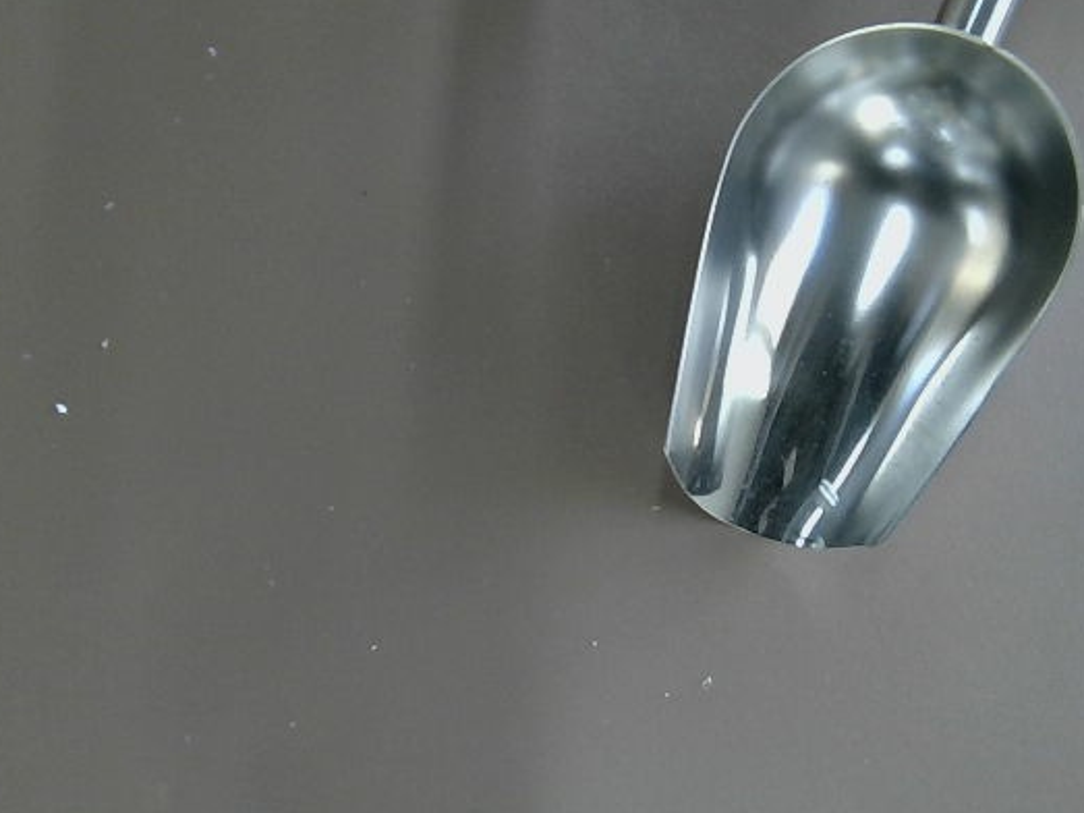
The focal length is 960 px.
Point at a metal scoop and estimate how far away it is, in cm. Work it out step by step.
Position in the image: (879, 299)
Opposite edges: (719, 176), (1059, 276)
Span in the image = sqrt((1059 - 719)^2 + (276 - 176)^2) = 354 px
Real span: about 9.6 cm
Distance = focal length * real span / span in the image = 960 * 9.6 / 354 = 26.0 cm
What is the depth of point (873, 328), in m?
0.274
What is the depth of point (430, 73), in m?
0.298
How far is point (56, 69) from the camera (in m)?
0.296
